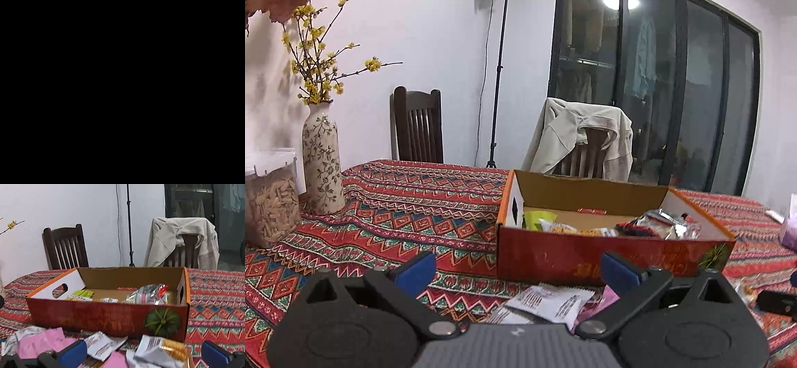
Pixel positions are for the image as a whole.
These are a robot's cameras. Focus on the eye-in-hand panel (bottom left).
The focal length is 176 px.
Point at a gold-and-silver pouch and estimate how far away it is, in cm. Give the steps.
Pixel: (163, 354)
Edge pixels: (138, 344), (190, 361)
Apparent span = sqrt((190 - 138)^2 + (361 - 344)^2) = 55 px
Physical span: about 7.2 cm
Depth = focal length * physical span / apparent span = 176 * 7.2 / 55 = 23.0 cm
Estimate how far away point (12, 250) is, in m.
0.635
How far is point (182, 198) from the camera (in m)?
1.797
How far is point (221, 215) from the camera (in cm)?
188.9
